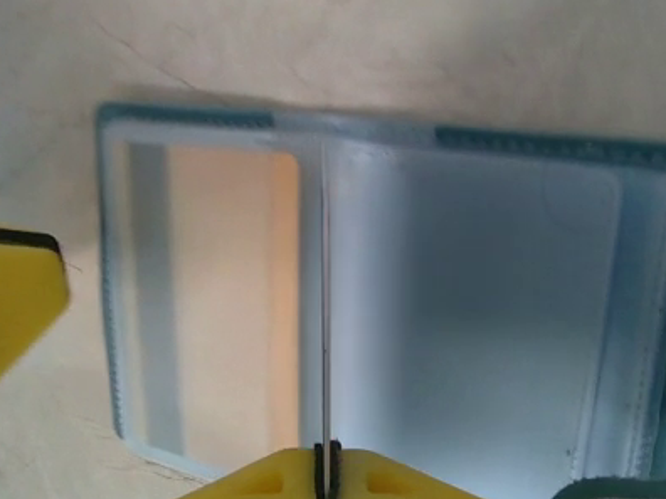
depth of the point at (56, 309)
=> 15.7 cm.
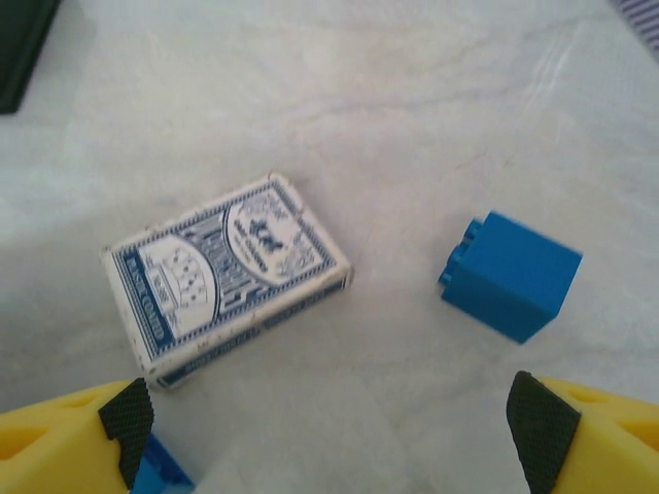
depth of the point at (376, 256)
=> 19.3 cm.
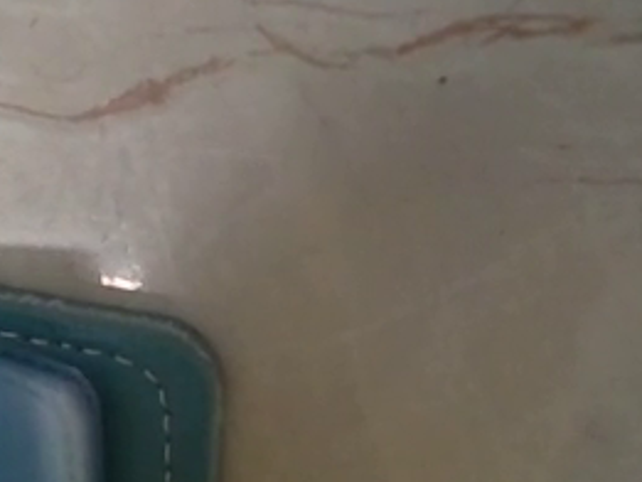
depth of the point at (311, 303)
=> 7.3 cm.
